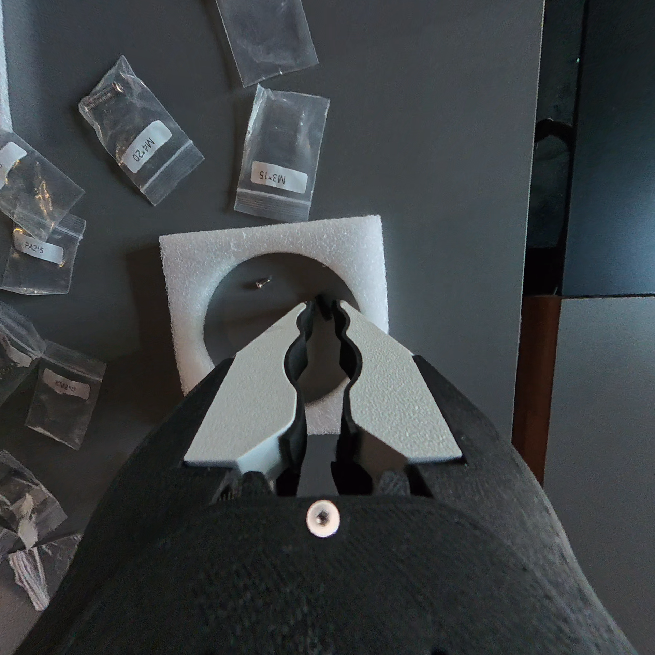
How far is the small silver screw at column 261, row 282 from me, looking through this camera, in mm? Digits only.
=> 156
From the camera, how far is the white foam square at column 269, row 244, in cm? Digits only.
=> 14
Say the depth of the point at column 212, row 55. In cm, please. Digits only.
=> 14
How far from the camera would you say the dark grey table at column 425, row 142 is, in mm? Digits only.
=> 143
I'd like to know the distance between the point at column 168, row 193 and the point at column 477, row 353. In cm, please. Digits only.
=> 20
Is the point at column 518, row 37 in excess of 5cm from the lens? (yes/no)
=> yes
